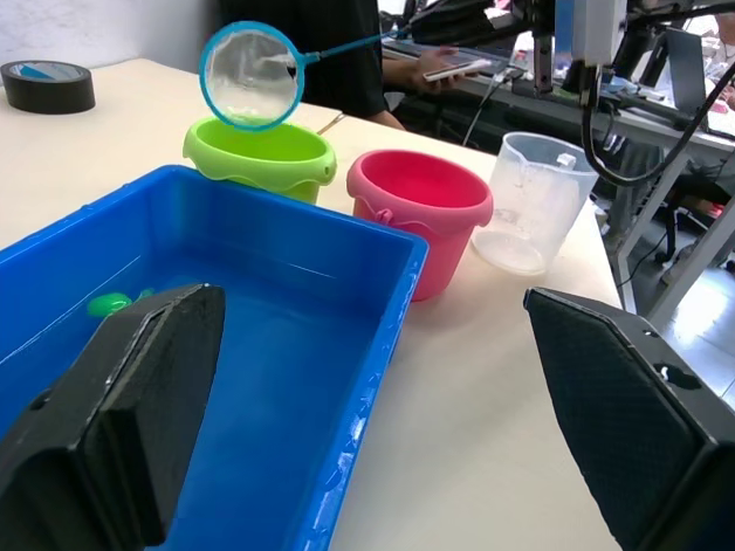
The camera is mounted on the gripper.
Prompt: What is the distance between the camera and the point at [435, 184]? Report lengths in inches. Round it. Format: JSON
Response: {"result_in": 16}

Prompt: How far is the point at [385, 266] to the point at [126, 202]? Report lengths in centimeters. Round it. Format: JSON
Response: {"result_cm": 17}

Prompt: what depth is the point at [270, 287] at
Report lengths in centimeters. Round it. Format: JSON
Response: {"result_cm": 33}

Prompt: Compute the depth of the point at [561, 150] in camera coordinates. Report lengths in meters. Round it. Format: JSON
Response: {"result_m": 0.47}

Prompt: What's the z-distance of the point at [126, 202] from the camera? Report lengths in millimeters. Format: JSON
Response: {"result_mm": 282}

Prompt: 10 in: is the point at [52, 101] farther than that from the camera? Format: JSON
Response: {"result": true}

